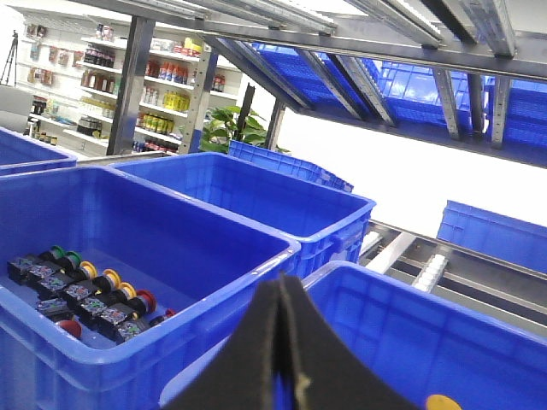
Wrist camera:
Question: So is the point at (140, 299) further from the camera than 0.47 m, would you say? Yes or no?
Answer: yes

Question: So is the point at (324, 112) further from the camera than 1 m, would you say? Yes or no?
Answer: yes

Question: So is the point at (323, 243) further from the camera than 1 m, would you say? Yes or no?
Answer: no

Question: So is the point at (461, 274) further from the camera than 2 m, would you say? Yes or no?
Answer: no

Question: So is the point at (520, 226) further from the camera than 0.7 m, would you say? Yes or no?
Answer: yes

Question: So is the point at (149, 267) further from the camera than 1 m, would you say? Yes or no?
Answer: no

